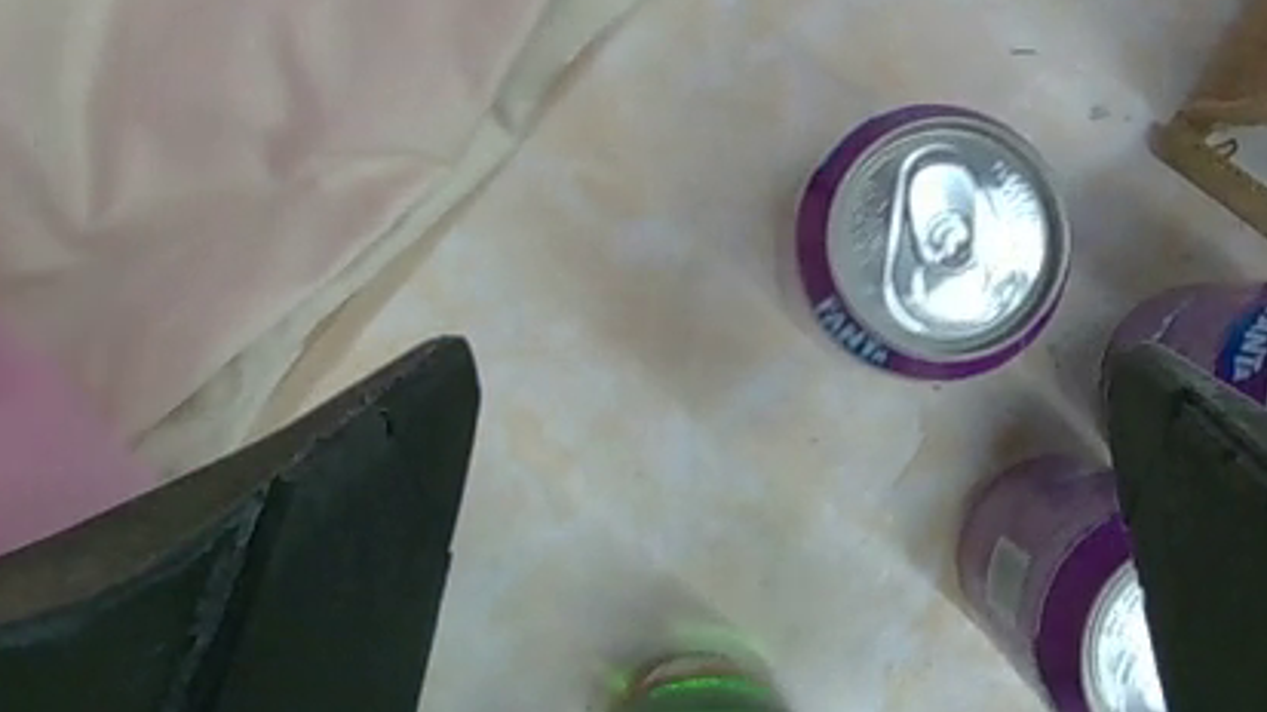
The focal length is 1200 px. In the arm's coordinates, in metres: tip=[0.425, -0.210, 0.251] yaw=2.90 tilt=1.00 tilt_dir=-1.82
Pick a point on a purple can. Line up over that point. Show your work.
Purple can: pixel (1047, 566)
Spot straight below the gripper: (795, 378)
Gap right in the image ≈ 0.060 m
Gap up in the image ≈ -0.045 m
Image right, in the arm's axes = (cos(yaw), sin(yaw)) = (cos(2.90), sin(2.90)) = (-0.971, 0.239)
Image up, in the arm's axes = (-sin(yaw), cos(yaw)) = (-0.239, -0.971)
Move = gap right × image right + gap up × image up = 0.060 × (-0.971, 0.239) + (-0.045) × (-0.239, -0.971) = (-0.048, 0.058) m
New position = tip + move = (0.425, -0.210) + (-0.048, 0.058) = (0.377, -0.152) m
Length of the move = √((-0.048)² + 0.058²) = 0.075 m
Lined up before moving (within 0.02 m)? 0.075 ≥ 0.02, so no
